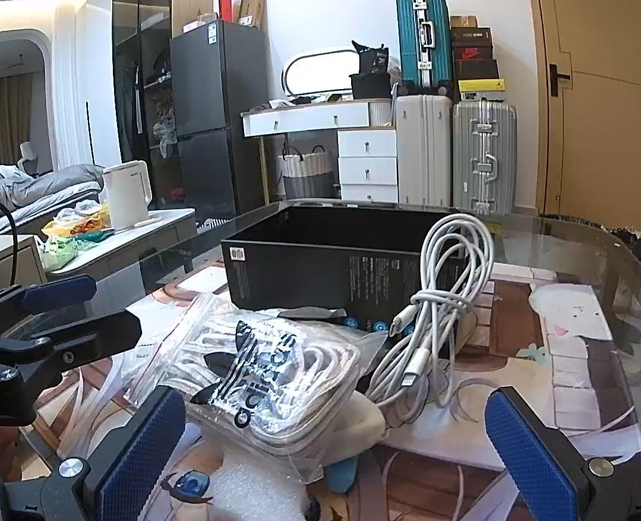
camera-nearest of point column 280, row 116 and point column 379, row 474 ... point column 379, row 474
printed picture mat (x, y) ... column 586, row 365
point column 324, row 386 camera depth ... 13.1 cm
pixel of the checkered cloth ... no checkered cloth visible
